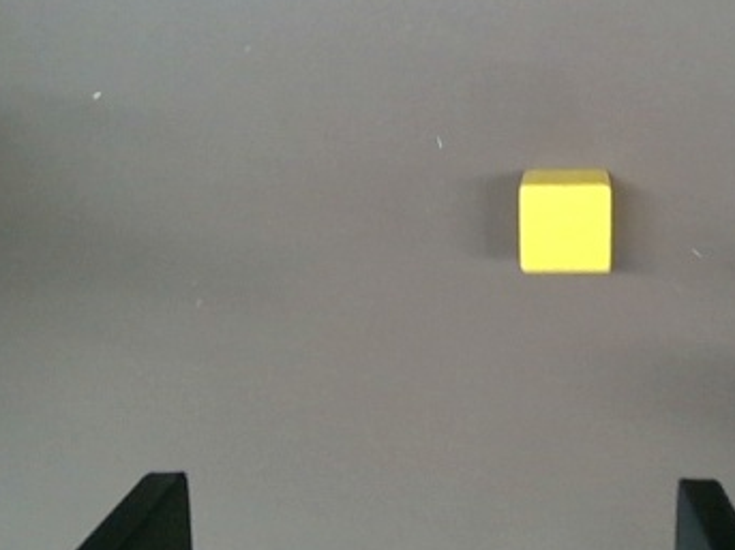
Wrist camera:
How far away from the viewer does point 483,339 sit?
Answer:
20.7 inches.
How far away from the viewer does point 461,499 sit?
Answer:
22.2 inches.
How far away from the viewer does point 408,129 sit?
Answer:
19.6 inches.
How far away from the viewer does point 118,50 sit?
Answer:
20.9 inches.
How far away from the viewer does point 560,262 sit?
Answer:
17.8 inches.
How far away from the viewer does point 695,463 sit?
Answer:
20.2 inches.
dist point 118,50 to point 483,339?
Answer:
11.4 inches.
